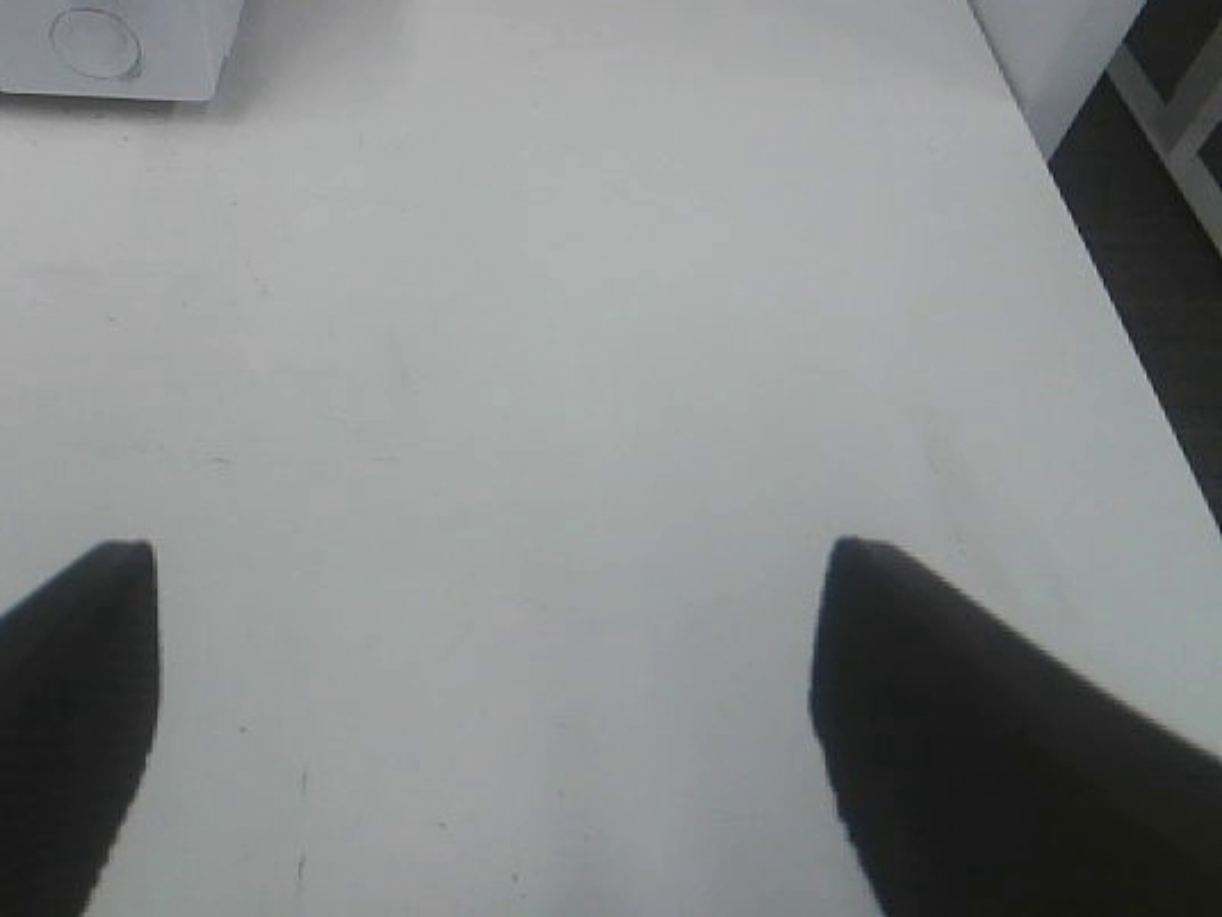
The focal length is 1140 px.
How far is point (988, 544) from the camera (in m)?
0.41
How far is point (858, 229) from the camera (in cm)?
51.1
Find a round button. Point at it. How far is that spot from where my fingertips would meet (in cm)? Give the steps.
Where the fingertips would meet: pixel (493, 622), depth ≈ 12.0 cm
Round button: pixel (94, 39), depth ≈ 48.1 cm
Ahead = object depth - fingertip depth = 48.1 - 12.0 = 36.1 cm
Right of the fingertips ≈ -16.7 cm
Down from the fingertips ≈ -15.2 cm
Straight-line distance = sqrt(ahead^2 + right^2 + down^2) = sqrt(36.1^2 + (-16.7)^2 + (-15.2)^2) = 42.6 cm
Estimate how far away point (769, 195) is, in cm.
52.2
